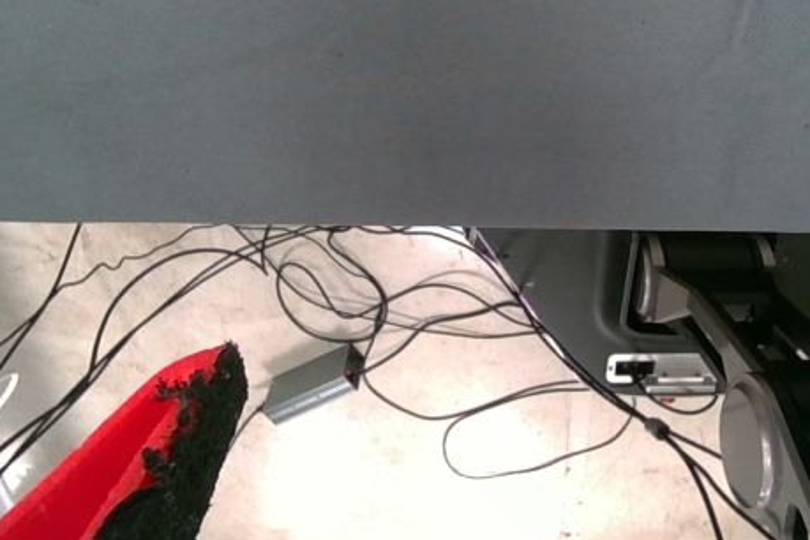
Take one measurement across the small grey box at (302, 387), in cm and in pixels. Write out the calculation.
True span: about 23.9 cm
Edge pixels: (263, 405), (365, 360)
Apparent span = sqrt((365 - 263)^2 + (405 - 360)^2) = 111 px
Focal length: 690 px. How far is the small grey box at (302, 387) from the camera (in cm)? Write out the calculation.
Depth = focal length * true span / apparent span = 690 * 23.9 / 111 = 148.6 cm
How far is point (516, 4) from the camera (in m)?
0.214
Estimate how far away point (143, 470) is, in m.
0.071
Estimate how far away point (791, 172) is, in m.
0.247
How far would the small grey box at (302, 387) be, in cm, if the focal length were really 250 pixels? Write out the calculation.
Depth = focal length * true span / apparent span = 250 * 23.9 / 111 = 53.8 cm
